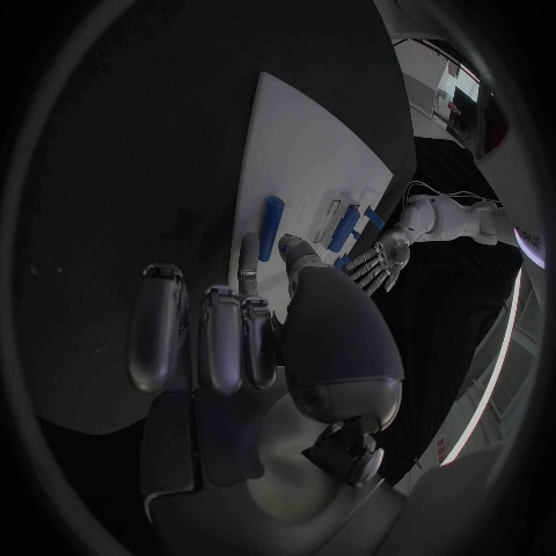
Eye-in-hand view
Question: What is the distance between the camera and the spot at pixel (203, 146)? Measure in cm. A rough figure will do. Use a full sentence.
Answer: The camera is separated from the spot at pixel (203, 146) by 7 centimetres.

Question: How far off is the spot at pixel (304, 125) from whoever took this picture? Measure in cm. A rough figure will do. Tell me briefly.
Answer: The spot at pixel (304, 125) sits 10 centimetres from the camera.

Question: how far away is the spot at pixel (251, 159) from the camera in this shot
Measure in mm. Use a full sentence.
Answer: The estimated depth of the spot at pixel (251, 159) from the camera is 94 millimetres.

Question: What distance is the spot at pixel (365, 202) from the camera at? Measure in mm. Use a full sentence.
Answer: The range from the camera to the spot at pixel (365, 202) is 255 millimetres.

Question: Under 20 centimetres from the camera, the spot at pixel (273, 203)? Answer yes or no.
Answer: yes

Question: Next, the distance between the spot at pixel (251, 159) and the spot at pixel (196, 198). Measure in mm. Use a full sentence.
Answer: A string stretched from the spot at pixel (251, 159) to the spot at pixel (196, 198) would measure 43 millimetres.

